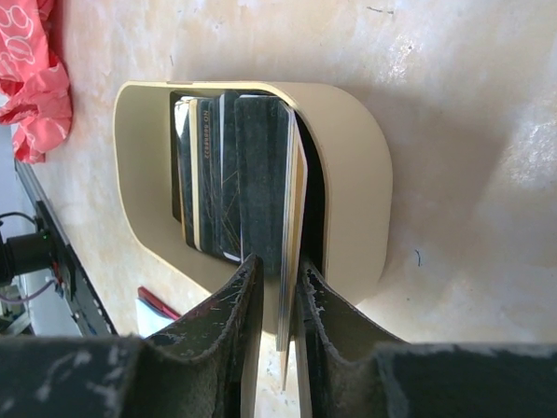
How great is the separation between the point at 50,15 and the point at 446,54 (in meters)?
0.502

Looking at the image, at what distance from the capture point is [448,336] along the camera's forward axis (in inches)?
5.98

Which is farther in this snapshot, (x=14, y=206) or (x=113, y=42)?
(x=14, y=206)

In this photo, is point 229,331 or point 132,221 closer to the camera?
point 229,331

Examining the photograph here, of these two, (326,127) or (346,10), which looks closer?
(326,127)

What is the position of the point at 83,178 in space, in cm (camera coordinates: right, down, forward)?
(-23.8, -3.7, 49.8)

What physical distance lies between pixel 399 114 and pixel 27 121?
49.4 centimetres

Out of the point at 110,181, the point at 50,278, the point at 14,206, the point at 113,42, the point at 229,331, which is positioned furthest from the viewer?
the point at 14,206

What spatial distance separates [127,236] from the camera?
16.21 inches

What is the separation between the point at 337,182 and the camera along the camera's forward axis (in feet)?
0.419

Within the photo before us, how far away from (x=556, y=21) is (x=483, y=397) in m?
0.119

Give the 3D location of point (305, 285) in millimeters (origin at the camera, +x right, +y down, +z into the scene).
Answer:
(7, 21, 111)

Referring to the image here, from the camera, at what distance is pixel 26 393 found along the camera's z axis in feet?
0.103

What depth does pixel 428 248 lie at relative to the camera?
15.2 cm

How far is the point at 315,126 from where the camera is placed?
0.128 meters

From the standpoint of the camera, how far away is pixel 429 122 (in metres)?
0.143

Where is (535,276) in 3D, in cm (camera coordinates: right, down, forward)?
(8.1, 2.1, 12.5)

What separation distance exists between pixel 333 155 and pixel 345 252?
0.112ft

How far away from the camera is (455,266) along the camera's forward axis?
0.145 m

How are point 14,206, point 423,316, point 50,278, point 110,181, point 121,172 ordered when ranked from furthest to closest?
point 14,206 → point 50,278 → point 110,181 → point 121,172 → point 423,316

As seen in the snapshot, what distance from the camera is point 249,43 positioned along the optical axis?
8.27 inches

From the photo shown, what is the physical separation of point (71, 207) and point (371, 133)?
20.94 inches

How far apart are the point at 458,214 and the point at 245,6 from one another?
0.489 ft
